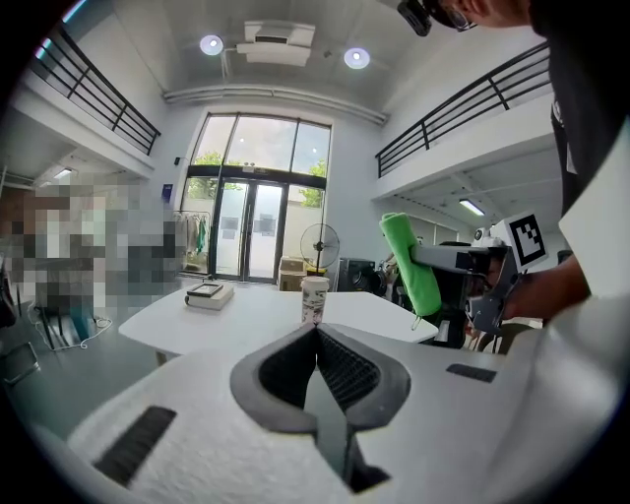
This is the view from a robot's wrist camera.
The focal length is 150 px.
- Depth to the point at (x=371, y=201), please. (Unit: feet)
- 11.7 ft
- Depth to the point at (x=242, y=269), please. (Unit: feet)
- 10.8 ft
- Depth to the point at (x=199, y=186), please. (Unit: feet)
- 9.4 ft
- Depth to the point at (x=192, y=277), please. (Unit: feet)
- 9.5 ft
- Depth to the point at (x=340, y=249), please. (Unit: feet)
- 11.3 ft
- Depth to the point at (x=274, y=133), please. (Unit: feet)
- 10.6 ft
- is the camera less than 20 ft away from the point at (x=222, y=137)
(Y/N)
- Y
- Give an estimate of the distance between the point at (x=222, y=137) and the point at (x=274, y=133). (Unit: feet)
- 4.4 ft
